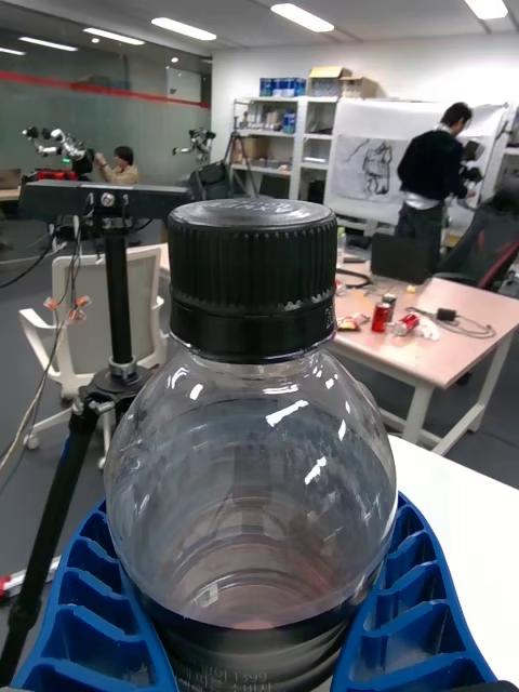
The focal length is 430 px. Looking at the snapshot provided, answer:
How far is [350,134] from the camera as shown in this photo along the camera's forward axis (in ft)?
18.827

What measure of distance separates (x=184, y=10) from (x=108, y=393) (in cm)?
664.2

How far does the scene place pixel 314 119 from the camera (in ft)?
21.634

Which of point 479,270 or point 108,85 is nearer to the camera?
point 479,270

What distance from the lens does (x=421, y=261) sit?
2.003 m

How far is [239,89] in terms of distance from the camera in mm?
7239

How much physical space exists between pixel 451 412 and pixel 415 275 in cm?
91.9

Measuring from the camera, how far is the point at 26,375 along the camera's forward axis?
250.0 cm

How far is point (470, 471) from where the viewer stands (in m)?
0.753

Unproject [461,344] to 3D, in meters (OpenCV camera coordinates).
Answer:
(0.712, -0.013, 1.476)

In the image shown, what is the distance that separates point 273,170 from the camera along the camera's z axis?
721.2 cm

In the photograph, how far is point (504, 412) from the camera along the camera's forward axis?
252.0 centimetres

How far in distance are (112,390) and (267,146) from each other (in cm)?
745.0

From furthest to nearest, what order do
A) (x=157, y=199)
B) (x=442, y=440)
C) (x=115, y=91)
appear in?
(x=115, y=91) > (x=442, y=440) > (x=157, y=199)

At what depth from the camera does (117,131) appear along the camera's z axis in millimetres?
6796

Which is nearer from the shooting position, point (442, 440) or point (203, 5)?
point (442, 440)

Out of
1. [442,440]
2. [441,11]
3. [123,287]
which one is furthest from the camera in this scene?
[441,11]

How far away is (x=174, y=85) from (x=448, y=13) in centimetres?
424.6

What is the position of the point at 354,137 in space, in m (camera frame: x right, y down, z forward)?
(1.317, -2.859, 5.733)

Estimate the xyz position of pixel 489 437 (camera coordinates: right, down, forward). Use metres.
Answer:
(1.262, 0.486, 2.292)

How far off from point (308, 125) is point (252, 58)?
1.590 metres

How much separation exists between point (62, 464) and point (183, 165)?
7784 mm

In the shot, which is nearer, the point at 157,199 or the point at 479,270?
the point at 157,199
